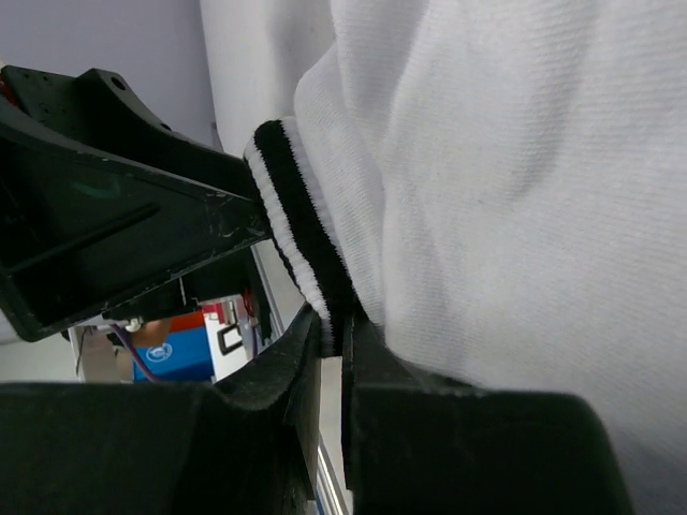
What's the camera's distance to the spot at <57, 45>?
approx. 21.2 in
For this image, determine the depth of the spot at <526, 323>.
approx. 2.9 in
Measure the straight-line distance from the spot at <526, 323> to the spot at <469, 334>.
approx. 0.6 in
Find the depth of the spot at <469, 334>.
approx. 3.5 in
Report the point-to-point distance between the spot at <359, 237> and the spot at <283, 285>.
approx. 8.5 in
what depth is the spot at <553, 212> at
approx. 2.6 in
